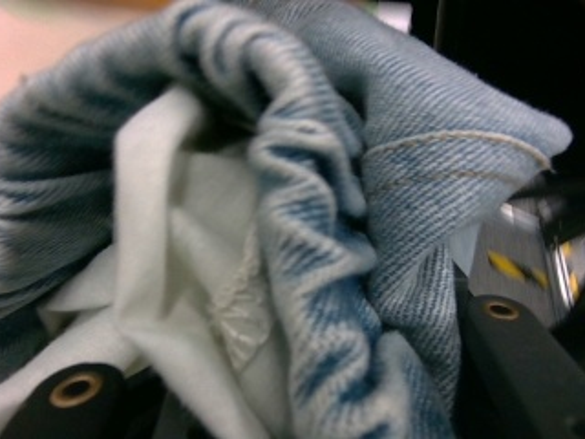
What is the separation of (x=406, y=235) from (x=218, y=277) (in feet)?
0.108

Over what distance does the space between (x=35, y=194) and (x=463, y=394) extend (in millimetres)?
88

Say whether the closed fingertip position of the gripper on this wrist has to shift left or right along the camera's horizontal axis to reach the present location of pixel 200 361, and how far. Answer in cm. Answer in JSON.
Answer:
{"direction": "left", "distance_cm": 2.9}

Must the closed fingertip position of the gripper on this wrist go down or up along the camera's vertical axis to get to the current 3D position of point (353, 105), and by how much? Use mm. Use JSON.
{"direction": "up", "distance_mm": 28}

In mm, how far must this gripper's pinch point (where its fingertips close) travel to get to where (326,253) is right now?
53

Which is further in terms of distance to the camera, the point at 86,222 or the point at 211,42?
the point at 86,222

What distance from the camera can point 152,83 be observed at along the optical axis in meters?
0.070

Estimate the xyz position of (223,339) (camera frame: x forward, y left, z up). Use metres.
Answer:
(0.069, 0.012, -0.021)

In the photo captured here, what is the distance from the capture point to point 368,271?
0.220ft

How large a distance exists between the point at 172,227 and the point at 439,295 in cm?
4.8

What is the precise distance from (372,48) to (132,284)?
58 mm

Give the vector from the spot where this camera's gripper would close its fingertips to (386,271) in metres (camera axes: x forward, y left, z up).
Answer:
(-0.046, -0.002, -0.001)

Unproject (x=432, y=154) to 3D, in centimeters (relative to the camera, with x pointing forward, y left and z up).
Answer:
(6.3, -2.3, 1.0)

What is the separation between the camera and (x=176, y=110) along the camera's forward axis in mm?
69

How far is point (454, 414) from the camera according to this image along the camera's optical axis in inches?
2.66

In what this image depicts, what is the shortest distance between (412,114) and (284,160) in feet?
0.075

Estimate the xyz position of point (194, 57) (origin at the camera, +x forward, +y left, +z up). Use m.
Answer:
(0.067, 0.016, 0.027)

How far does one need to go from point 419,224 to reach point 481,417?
0.034 metres

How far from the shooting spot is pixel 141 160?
0.225ft

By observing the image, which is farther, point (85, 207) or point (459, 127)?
point (85, 207)

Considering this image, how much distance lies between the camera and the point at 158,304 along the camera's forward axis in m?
0.070

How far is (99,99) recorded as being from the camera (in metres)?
0.071

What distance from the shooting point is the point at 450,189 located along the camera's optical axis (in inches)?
2.45

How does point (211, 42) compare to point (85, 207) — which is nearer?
point (211, 42)

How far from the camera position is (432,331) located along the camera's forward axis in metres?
0.066
